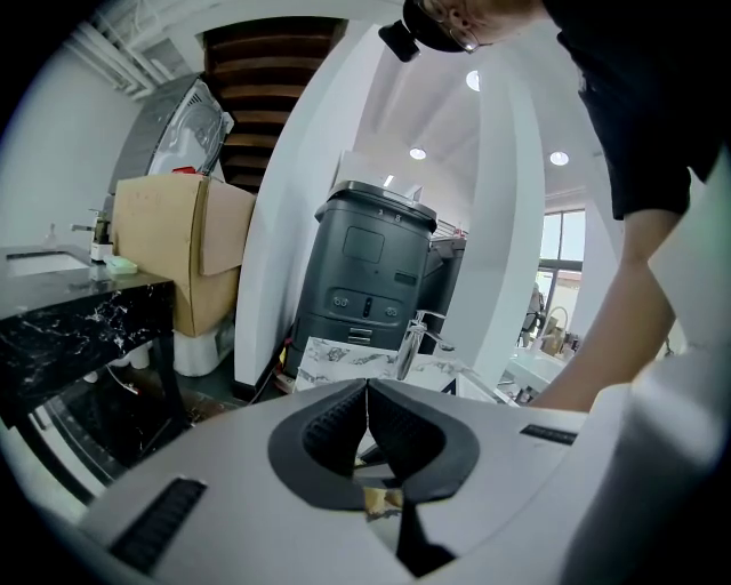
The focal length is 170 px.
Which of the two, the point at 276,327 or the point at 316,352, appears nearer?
the point at 316,352

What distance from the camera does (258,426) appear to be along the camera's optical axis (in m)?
0.052

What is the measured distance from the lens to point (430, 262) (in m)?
1.083

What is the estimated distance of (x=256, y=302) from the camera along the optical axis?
0.576 meters

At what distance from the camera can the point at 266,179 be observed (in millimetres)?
506

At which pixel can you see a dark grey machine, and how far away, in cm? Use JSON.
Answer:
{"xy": [372, 275], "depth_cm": 70.9}

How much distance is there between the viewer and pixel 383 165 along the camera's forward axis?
4284 millimetres

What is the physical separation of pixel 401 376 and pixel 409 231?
1.946 feet

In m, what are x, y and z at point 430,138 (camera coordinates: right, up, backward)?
(1.989, 4.725, -4.013)

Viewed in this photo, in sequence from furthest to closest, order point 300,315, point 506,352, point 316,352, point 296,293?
point 296,293 → point 300,315 → point 506,352 → point 316,352

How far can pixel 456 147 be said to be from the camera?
13.154ft

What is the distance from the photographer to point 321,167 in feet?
3.022

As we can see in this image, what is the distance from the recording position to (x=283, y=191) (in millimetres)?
527

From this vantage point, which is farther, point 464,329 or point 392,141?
point 392,141

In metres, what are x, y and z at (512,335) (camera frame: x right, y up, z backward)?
(0.551, -0.155, -0.520)

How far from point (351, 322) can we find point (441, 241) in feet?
2.539

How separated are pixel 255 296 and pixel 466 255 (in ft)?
2.831

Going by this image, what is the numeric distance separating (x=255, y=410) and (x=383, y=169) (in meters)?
5.633
